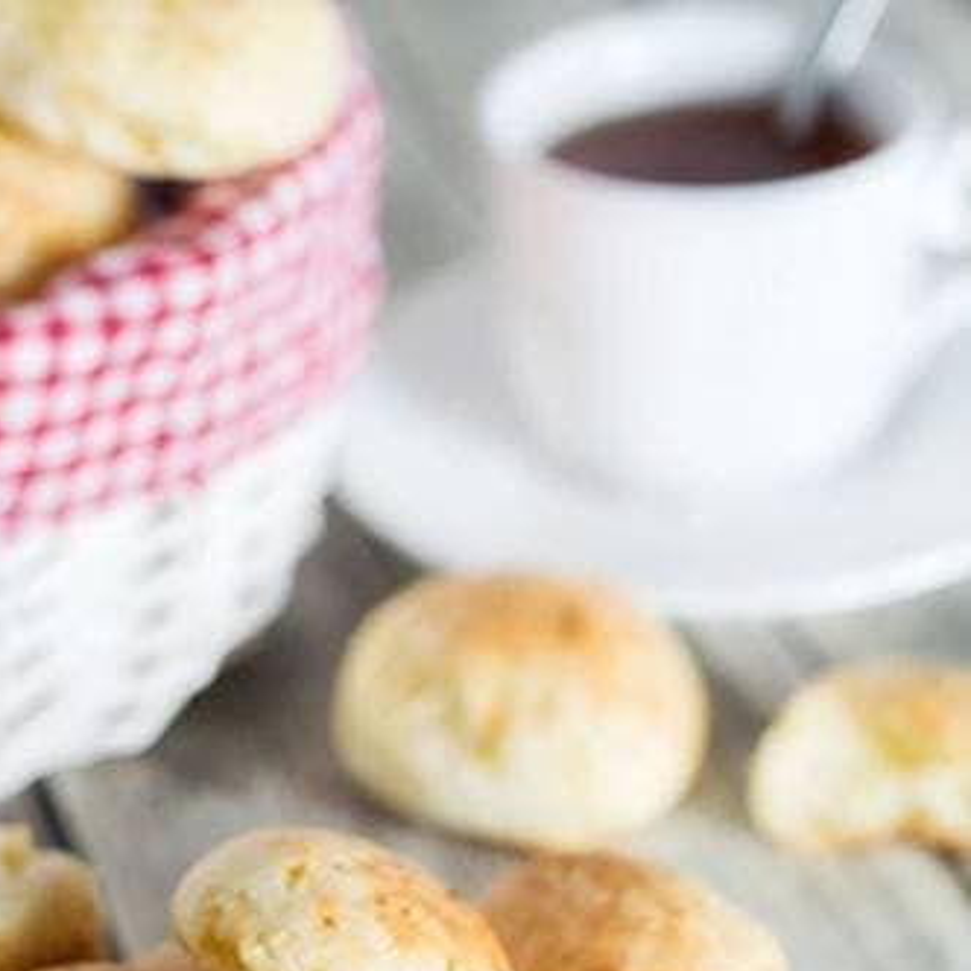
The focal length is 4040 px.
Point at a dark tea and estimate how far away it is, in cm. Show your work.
Pixel: (715, 144)
Opposite edges: (551, 150), (873, 138)
Span in pixels = √((873 − 551)² + (150 − 138)²) = 322 px
Real span ≈ 6.5 cm
Depth = focal length × real span / span in pixels = 4040 × 6.5 / 322 = 81.6 cm
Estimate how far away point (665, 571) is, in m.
0.784
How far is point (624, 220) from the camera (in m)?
0.781
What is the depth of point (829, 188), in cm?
77.5
